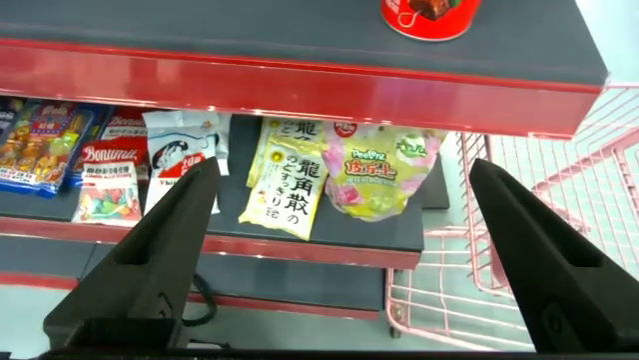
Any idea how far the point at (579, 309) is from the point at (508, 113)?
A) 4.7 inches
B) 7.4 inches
B
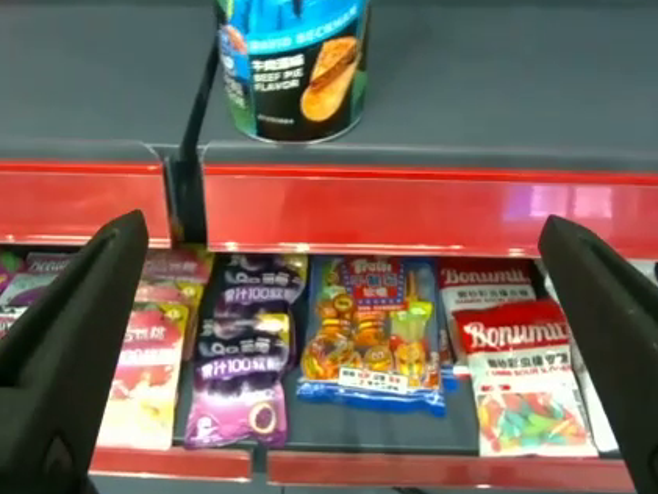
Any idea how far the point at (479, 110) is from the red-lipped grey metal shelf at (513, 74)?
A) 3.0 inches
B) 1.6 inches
B
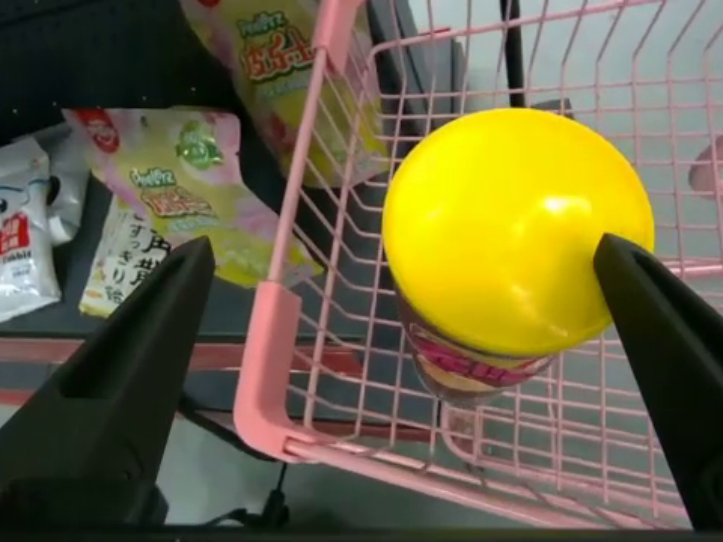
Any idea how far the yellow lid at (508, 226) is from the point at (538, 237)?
0.3 inches
